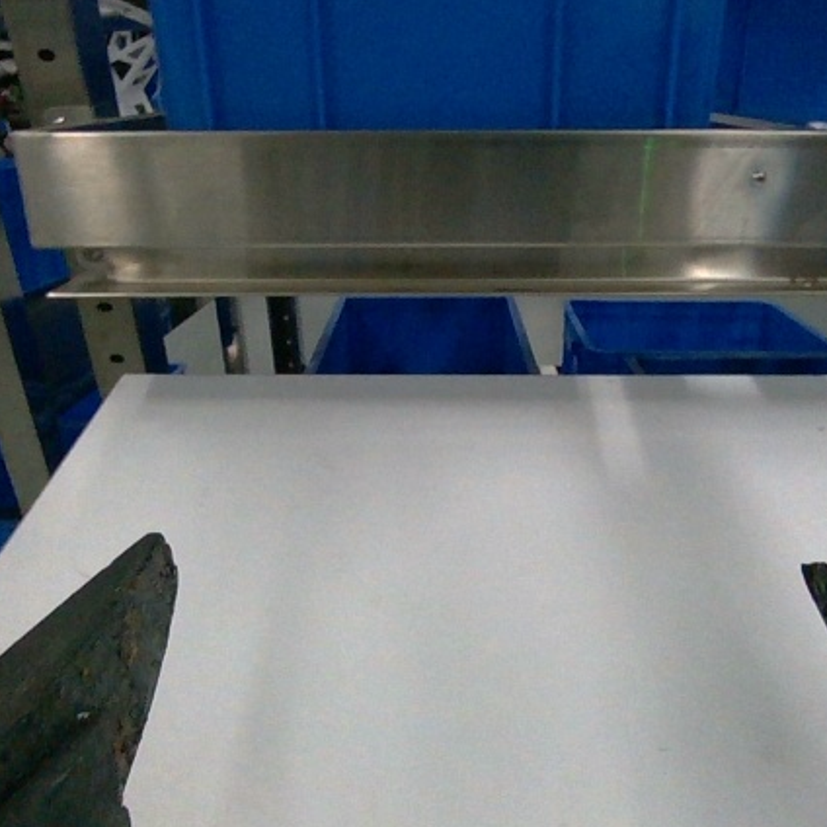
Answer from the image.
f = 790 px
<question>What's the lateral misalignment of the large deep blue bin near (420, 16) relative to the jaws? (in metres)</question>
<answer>0.016 m to the left</answer>
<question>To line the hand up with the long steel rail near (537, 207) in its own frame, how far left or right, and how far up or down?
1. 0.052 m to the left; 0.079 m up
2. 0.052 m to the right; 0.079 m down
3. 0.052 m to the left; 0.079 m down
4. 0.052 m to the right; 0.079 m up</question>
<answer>2.</answer>
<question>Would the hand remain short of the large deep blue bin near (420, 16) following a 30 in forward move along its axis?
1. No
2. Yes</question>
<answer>1.</answer>
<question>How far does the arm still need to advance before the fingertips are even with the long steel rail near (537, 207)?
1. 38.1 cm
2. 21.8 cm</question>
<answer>1.</answer>
